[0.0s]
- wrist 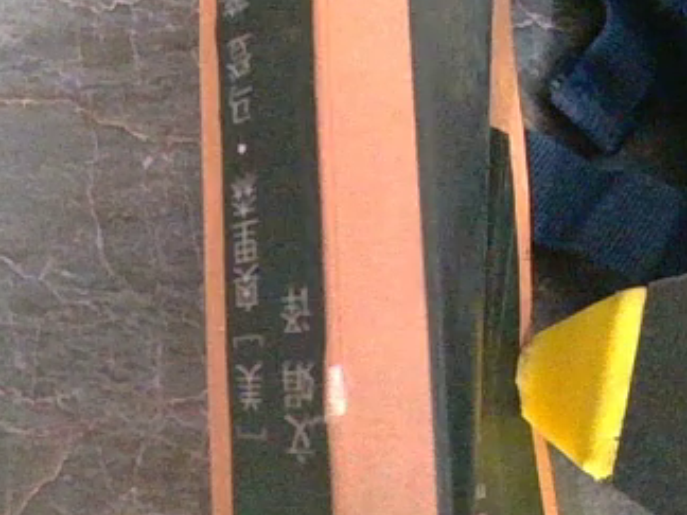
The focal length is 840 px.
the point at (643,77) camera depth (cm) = 20.5
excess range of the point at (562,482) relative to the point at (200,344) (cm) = 3.7
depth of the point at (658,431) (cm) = 13.8
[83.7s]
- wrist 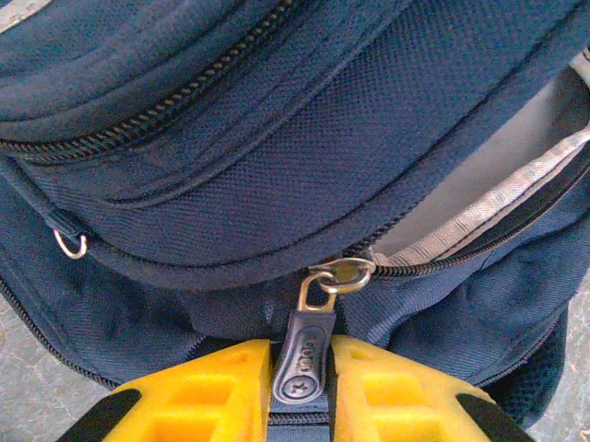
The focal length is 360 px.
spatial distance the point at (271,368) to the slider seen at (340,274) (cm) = 3.0
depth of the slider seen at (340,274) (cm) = 8.1
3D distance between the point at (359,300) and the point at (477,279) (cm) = 5.7
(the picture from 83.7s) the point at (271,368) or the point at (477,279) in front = point at (271,368)
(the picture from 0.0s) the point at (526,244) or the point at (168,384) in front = point at (168,384)
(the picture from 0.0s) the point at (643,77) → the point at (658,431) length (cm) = 10.2
